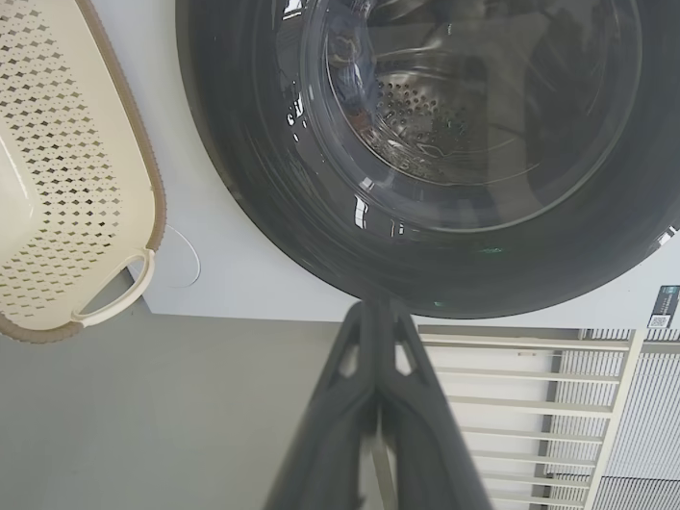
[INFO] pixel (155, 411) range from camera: 0.711 m.
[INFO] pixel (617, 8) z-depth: 0.331 m.
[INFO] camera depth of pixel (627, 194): 0.383 m.
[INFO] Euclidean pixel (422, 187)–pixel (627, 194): 0.194 m.
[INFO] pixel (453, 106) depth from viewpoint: 0.436 m.
